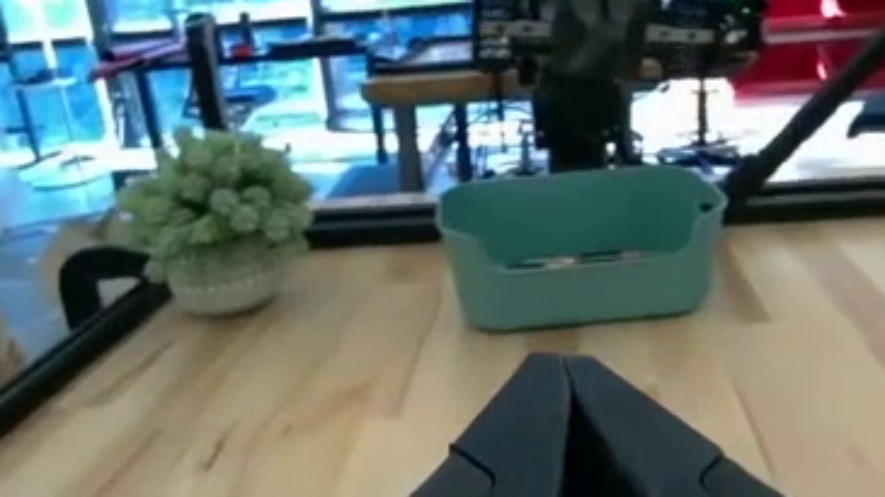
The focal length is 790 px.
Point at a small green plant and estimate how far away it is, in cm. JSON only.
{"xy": [214, 212], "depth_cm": 56.6}
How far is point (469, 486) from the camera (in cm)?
6.8
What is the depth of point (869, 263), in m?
0.539
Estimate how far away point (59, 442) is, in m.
0.420
